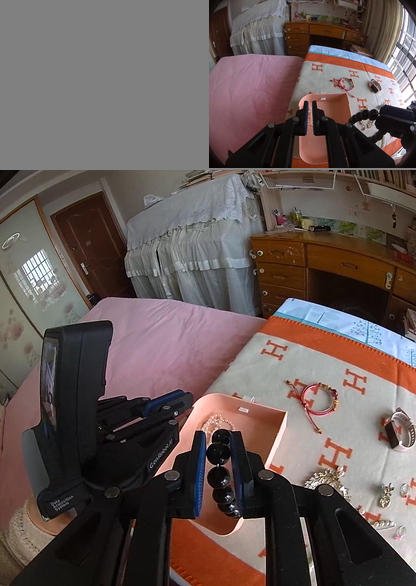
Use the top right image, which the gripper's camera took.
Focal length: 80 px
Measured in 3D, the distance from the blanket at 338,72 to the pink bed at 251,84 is 523 millimeters.
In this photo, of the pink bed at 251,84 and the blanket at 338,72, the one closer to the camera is the blanket.
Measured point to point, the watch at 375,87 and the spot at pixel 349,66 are 168 millimeters apart.
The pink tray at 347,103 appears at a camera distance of 192 millimeters.
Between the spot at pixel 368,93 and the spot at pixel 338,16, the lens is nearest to the spot at pixel 368,93.
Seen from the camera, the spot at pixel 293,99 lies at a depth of 243 millimeters.
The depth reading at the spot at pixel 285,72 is 489 millimeters.
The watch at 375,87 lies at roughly 257 millimeters from the camera.
